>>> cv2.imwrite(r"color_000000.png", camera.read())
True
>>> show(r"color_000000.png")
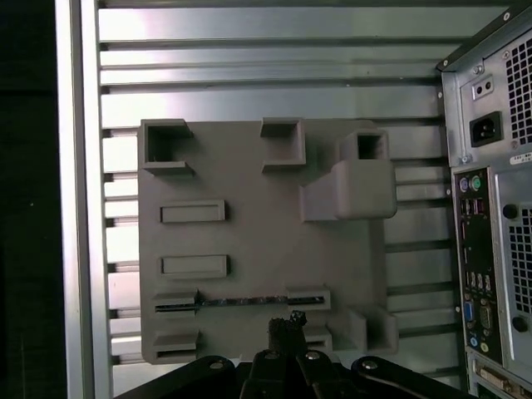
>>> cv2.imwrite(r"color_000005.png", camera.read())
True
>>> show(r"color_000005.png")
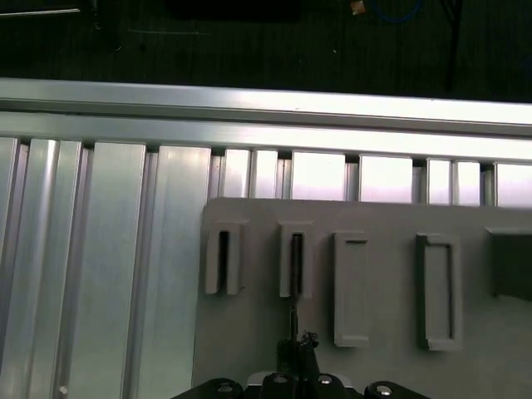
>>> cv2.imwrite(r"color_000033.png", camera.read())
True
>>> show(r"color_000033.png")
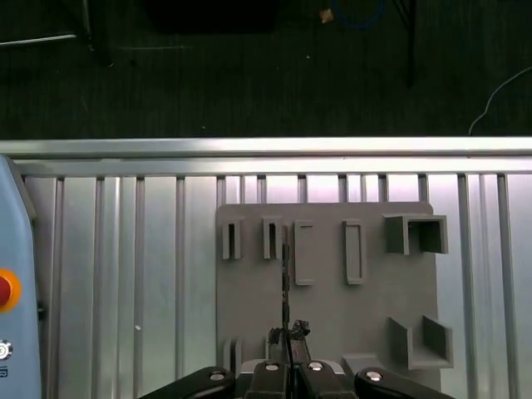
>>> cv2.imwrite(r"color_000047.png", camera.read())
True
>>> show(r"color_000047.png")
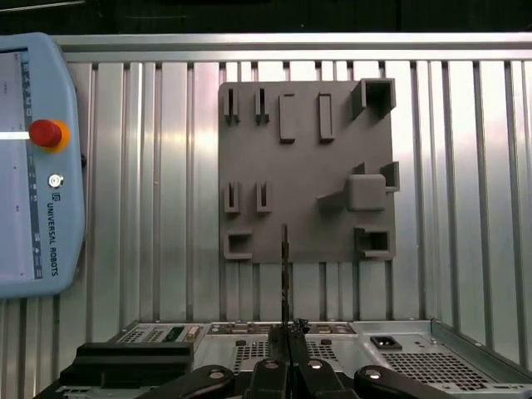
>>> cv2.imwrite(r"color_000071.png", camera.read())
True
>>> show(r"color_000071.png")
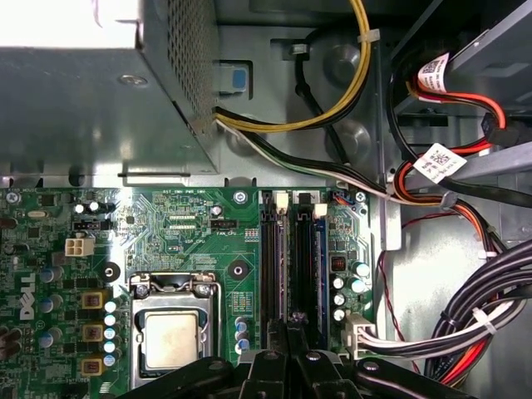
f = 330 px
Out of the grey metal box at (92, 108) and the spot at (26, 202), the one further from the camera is the spot at (26, 202).
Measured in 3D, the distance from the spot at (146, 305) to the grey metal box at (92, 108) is 5.2 inches.
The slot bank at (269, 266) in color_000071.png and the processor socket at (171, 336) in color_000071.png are 2.7 inches apart.
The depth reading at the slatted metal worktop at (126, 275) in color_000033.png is 12.4 inches.
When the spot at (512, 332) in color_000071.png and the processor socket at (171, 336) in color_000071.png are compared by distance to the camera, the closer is the processor socket at (171, 336) in color_000071.png.
